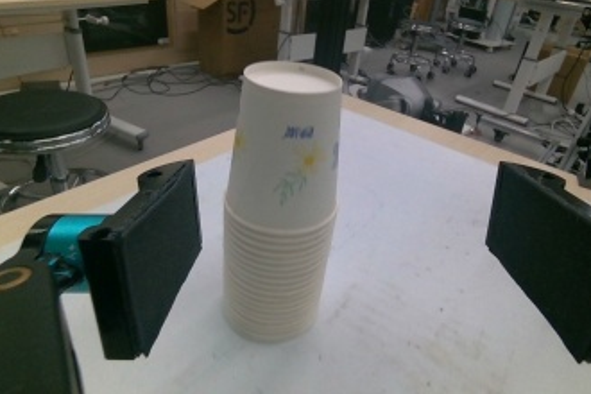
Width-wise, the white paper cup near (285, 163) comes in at 5.6 centimeters.
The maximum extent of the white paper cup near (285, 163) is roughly 9.2 centimeters.
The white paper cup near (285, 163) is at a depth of 20.3 centimeters.
